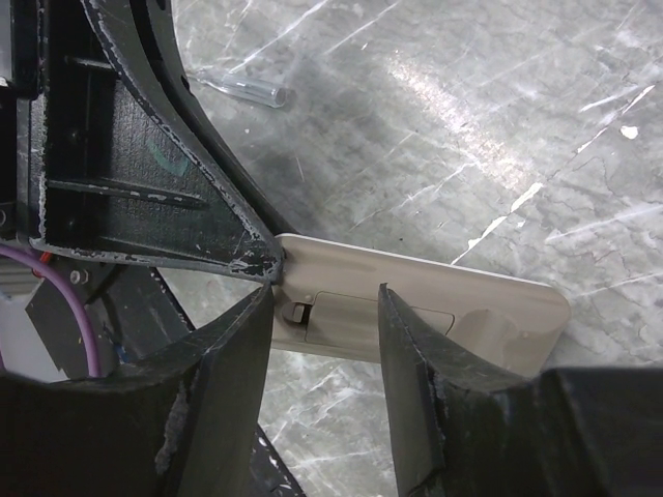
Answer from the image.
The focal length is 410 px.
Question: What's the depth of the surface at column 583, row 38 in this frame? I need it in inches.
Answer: 7.5 inches

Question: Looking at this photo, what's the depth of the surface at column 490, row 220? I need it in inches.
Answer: 8.1 inches

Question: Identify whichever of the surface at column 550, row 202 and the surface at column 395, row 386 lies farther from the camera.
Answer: the surface at column 550, row 202

